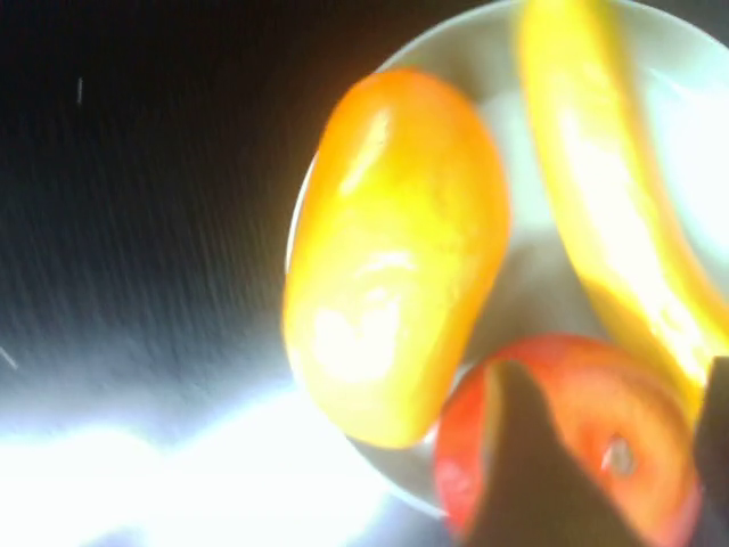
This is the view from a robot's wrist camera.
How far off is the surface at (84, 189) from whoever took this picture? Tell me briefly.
The z-distance from the camera to the surface at (84, 189) is 0.211 m.
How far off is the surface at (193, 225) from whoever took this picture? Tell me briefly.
The z-distance from the camera to the surface at (193, 225) is 0.214 m.
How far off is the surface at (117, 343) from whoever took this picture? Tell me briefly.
The z-distance from the camera to the surface at (117, 343) is 0.219 m.
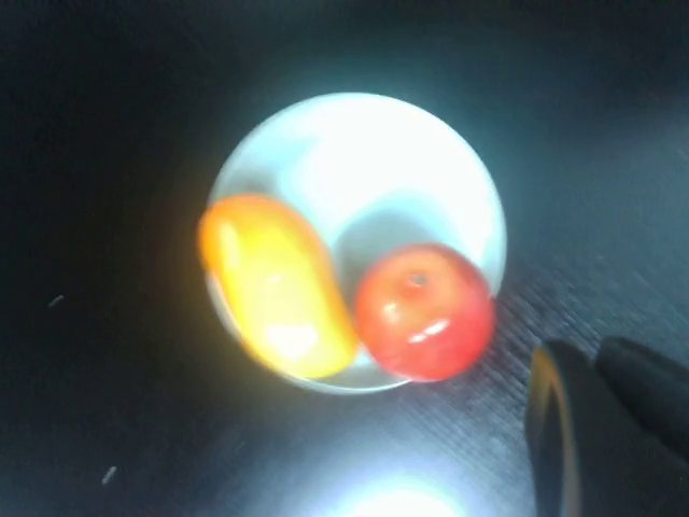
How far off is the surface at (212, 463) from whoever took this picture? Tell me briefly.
The z-distance from the camera to the surface at (212, 463) is 0.365 m.
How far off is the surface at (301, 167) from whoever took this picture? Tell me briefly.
The z-distance from the camera to the surface at (301, 167) is 0.393 m.
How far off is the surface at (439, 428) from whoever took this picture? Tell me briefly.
The z-distance from the camera to the surface at (439, 428) is 0.388 m.
